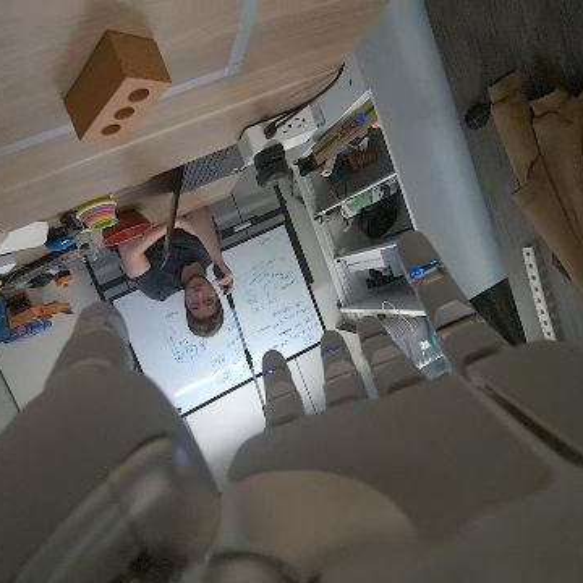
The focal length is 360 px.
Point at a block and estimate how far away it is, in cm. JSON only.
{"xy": [122, 83], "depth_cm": 30.9}
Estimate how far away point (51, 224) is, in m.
0.86
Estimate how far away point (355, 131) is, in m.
1.71
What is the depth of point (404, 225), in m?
2.17
